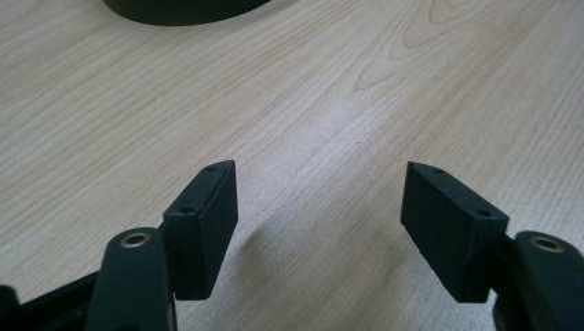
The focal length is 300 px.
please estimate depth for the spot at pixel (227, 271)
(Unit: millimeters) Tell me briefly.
About 109 millimeters.

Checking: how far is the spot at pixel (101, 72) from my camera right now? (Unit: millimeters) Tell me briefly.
Maybe 169 millimeters.

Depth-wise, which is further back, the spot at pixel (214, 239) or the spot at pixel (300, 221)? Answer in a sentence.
The spot at pixel (300, 221) is further away.

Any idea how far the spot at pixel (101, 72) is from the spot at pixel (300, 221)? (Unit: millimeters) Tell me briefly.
About 145 millimeters, straight-line.

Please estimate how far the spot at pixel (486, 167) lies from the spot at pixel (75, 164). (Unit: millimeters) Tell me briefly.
About 183 millimeters apart.

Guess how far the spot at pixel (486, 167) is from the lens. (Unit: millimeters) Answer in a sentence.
The camera is 127 millimeters from the spot at pixel (486, 167).

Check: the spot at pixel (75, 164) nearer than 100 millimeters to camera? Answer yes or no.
No

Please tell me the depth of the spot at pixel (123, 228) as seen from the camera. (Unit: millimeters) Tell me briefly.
Estimated at 119 millimeters.

